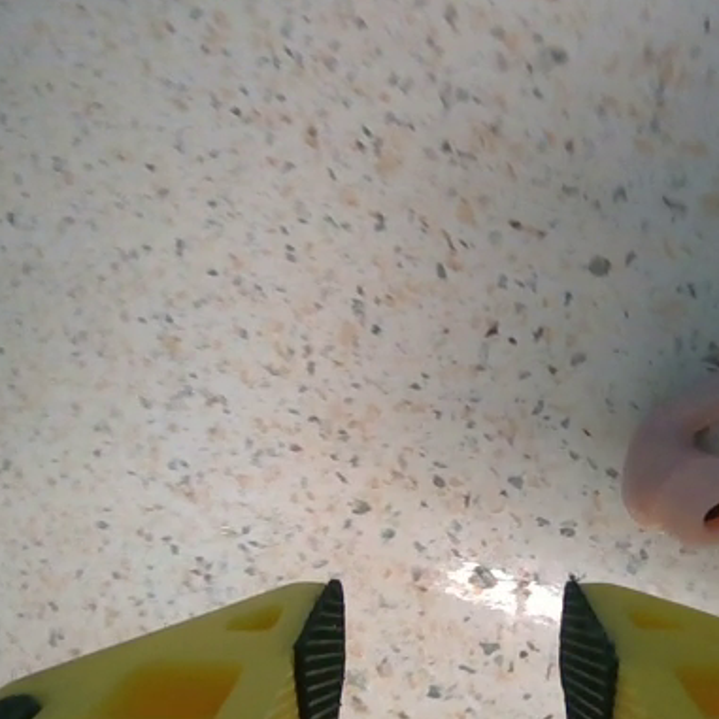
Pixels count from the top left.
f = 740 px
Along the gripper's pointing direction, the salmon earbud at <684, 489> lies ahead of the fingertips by 2.3 cm.
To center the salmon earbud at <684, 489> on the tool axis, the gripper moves 3.6 cm right and 0.3 cm up.
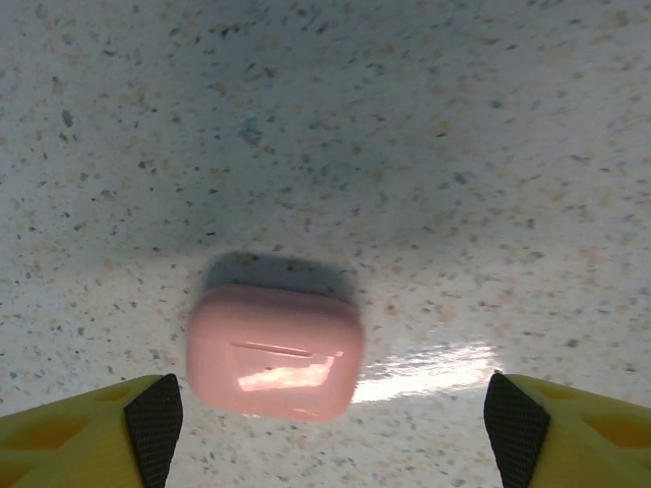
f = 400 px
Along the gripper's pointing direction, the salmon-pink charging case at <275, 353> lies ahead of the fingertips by 3.3 cm.
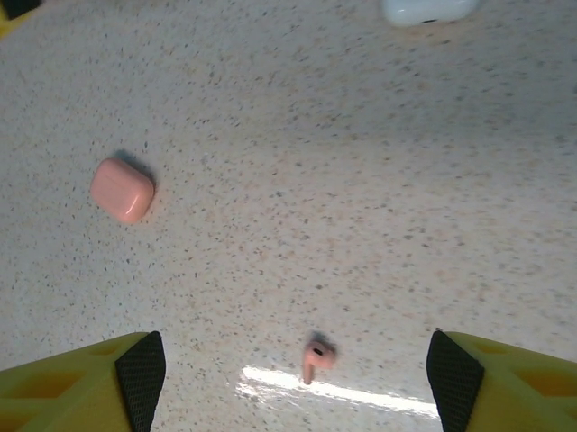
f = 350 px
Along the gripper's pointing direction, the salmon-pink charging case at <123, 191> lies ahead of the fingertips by 20.4 cm.
